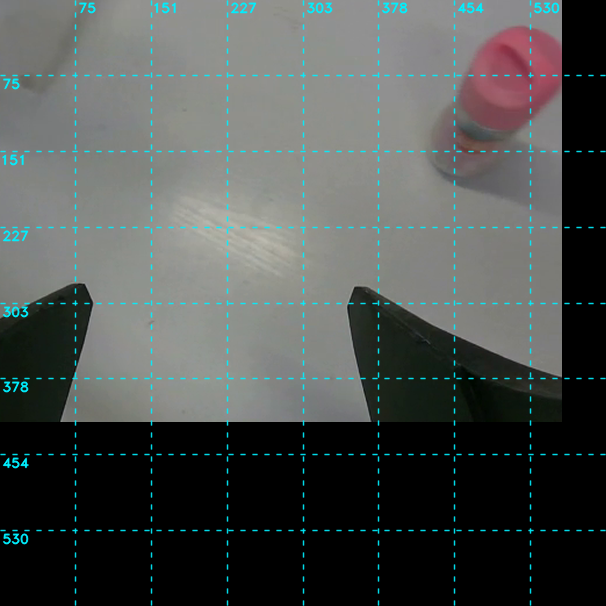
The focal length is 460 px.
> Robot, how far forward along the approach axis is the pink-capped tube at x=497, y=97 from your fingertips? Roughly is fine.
4 in
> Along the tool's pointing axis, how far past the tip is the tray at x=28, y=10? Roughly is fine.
12 in
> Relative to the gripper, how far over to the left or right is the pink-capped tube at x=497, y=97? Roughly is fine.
right 5 in
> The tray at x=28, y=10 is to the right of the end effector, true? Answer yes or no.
no
